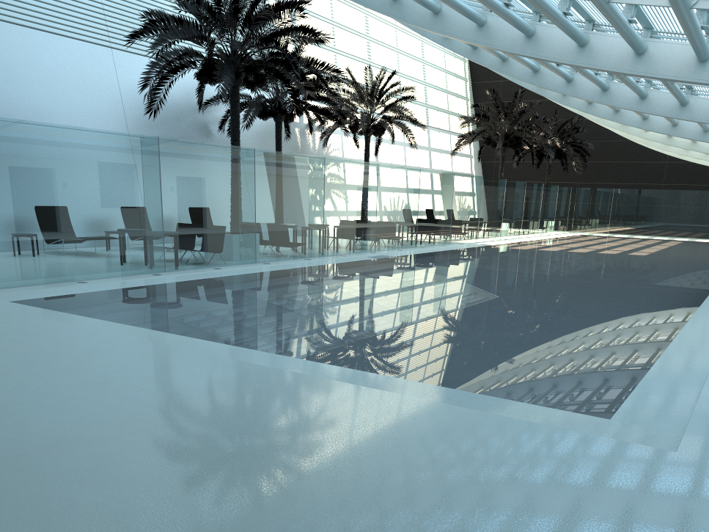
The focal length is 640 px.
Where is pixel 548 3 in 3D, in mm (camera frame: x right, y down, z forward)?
(2681, -3552, 9605)

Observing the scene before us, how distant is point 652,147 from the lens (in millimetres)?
38920

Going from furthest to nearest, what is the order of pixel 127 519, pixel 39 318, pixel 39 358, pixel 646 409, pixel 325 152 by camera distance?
pixel 325 152
pixel 39 318
pixel 39 358
pixel 646 409
pixel 127 519

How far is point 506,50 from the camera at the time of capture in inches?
485

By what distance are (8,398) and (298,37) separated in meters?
12.7

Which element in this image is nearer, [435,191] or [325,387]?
[325,387]

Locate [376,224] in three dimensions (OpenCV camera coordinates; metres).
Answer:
(0.69, -1.27, 20.62)

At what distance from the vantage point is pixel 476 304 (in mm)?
10889

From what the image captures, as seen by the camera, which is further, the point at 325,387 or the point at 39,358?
the point at 39,358

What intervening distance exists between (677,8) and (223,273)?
9380 mm

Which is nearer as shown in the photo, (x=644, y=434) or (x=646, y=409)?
(x=644, y=434)

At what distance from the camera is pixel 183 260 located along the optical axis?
13.9 meters

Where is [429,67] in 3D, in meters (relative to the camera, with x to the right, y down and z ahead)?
(4.35, -11.31, 39.82)

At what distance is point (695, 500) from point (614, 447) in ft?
2.68

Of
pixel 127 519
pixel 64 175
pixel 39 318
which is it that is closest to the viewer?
pixel 127 519

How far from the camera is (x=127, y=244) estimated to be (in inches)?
501

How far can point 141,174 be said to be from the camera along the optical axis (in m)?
12.9

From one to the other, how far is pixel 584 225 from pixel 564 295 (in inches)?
1174

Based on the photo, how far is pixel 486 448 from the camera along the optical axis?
426 centimetres

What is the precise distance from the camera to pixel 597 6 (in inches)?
340

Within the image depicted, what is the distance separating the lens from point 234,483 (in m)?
3.59

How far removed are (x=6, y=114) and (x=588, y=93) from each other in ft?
49.1

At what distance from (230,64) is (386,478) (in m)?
13.1
